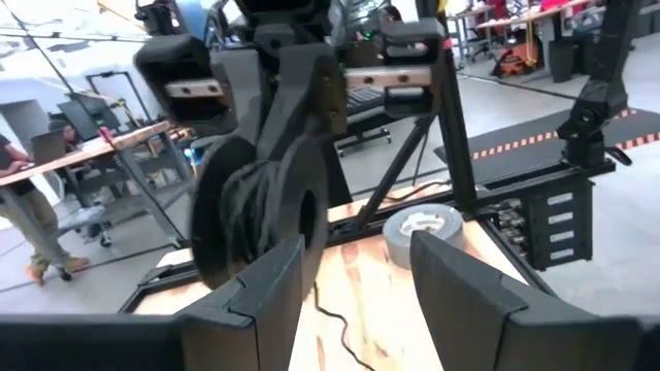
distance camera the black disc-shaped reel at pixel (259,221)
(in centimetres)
I'd estimate 12.8 centimetres.

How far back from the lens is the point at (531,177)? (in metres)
Maybe 0.673 metres.

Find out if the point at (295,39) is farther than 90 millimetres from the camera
Yes.

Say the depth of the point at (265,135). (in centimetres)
It's about 16.3 centimetres away.

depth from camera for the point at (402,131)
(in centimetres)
Estimated at 379.9 centimetres.

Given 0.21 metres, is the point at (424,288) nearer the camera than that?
Yes.

